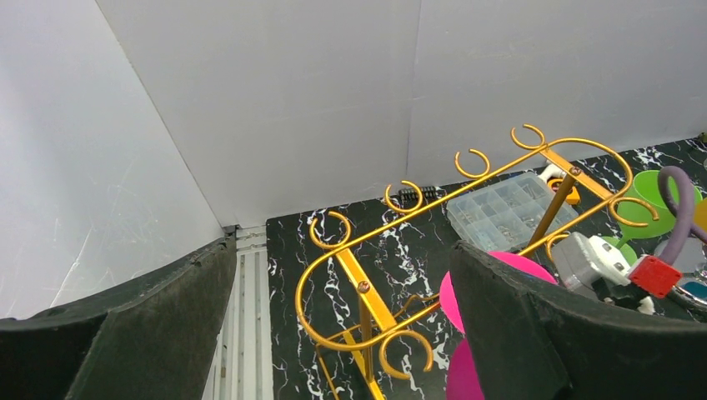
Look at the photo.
What's the depth of the rack at (375, 308) in this frame? [inches]
Answer:
10.3 inches
I want the depth gap: how far behind the point at (35, 26) is the point at (684, 109)? [inches]
Answer:
17.0 inches
Let me check the distance from the rack at (375, 308) to the point at (79, 305). [inches]
Answer:
8.1 inches
